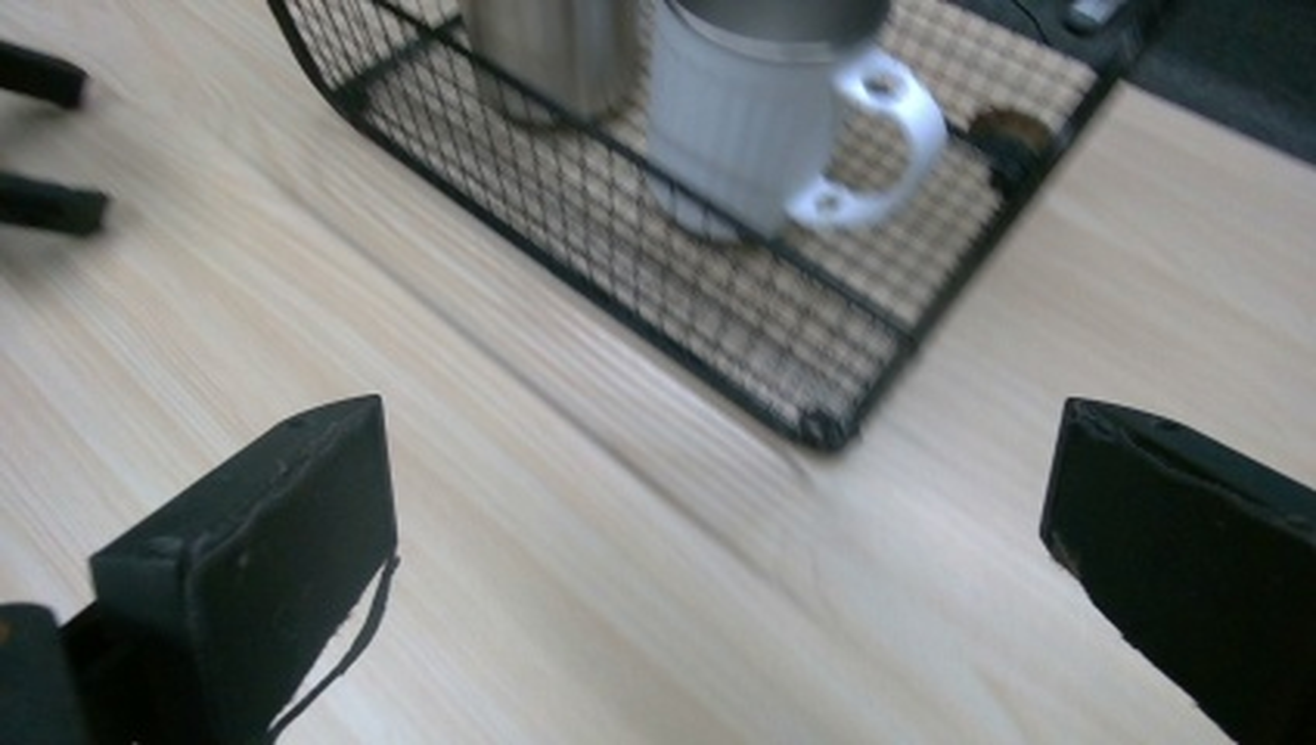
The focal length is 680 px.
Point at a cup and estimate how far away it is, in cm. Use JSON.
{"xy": [761, 66], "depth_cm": 23.1}
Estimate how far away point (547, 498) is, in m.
0.264
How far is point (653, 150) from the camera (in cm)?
29.4
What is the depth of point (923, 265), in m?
0.320
